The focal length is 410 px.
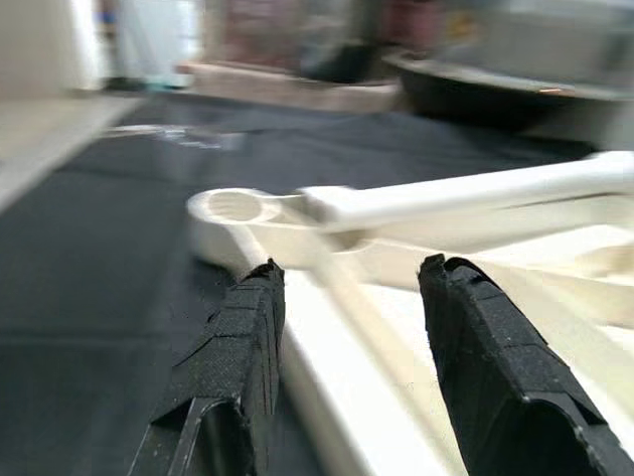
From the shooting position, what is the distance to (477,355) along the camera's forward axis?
0.233 ft

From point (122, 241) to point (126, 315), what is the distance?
8.3 centimetres

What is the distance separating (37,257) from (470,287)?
0.30 metres

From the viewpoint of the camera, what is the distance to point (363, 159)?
53.1 cm

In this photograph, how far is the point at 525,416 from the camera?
0.06 metres

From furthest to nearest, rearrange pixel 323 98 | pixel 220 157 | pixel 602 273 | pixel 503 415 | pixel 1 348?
pixel 323 98
pixel 220 157
pixel 602 273
pixel 1 348
pixel 503 415

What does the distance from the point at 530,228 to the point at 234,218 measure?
0.24 meters

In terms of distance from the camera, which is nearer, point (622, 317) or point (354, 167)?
point (622, 317)

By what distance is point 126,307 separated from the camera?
0.25 metres

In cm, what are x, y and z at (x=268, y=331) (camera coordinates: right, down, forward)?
(-1.0, 1.8, 8.0)

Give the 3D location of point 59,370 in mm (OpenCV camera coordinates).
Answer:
(-129, 67, 205)

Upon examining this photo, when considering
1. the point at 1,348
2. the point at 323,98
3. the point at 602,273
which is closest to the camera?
the point at 1,348

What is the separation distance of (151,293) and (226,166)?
21.7cm

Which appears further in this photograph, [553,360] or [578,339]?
[578,339]

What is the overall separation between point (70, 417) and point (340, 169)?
0.37 m

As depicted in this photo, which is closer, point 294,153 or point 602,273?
point 602,273

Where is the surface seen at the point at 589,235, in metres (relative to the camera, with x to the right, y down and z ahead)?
(0.234, -0.002, 0.350)

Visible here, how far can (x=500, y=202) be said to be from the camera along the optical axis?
1.043 ft

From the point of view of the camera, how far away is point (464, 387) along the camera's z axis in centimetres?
7.6

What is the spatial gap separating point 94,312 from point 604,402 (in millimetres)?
288

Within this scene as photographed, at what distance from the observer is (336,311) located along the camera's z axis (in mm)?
241

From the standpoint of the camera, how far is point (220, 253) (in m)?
0.28

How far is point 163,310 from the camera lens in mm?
250
